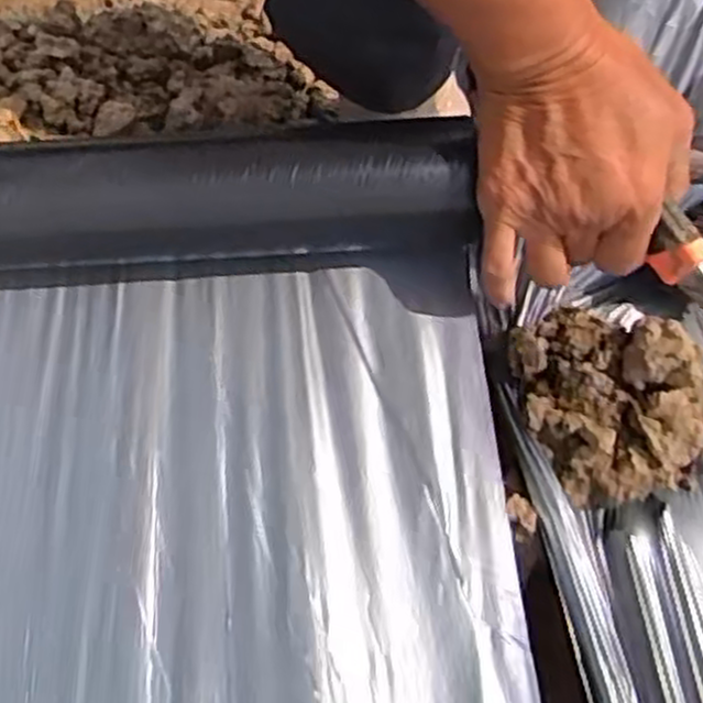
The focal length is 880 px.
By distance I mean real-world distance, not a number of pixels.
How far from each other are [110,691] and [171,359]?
0.15 metres

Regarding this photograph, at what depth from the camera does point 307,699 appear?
1.296 feet

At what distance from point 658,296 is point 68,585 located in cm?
35.9

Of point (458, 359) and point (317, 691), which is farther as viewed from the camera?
point (458, 359)

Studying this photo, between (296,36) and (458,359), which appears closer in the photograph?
(458,359)

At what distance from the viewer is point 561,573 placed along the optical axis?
0.45 meters

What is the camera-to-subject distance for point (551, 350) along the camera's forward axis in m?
0.49

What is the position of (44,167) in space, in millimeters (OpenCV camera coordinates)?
(-148, -88, 401)

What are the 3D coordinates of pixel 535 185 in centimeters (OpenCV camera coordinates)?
(8.0, -7.4, 38.7)

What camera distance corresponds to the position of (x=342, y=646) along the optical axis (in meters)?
0.40

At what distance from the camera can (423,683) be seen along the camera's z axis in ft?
1.32

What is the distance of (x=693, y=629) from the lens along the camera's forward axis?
481 millimetres

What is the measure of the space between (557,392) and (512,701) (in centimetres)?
14.7

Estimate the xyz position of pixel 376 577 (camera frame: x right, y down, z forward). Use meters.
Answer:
(0.009, 0.096, 0.415)

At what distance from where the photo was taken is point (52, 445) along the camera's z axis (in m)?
0.43

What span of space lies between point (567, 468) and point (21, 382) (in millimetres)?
277

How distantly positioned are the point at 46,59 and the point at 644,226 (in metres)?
0.49

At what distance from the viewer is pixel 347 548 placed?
1.360 ft

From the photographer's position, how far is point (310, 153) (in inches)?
16.17

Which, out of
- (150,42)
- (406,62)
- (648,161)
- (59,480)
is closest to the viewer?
(648,161)

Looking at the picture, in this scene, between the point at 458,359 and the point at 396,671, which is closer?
the point at 396,671

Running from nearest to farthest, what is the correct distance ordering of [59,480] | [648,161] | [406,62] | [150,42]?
[648,161] < [59,480] < [406,62] < [150,42]

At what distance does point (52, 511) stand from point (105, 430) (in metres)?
0.04
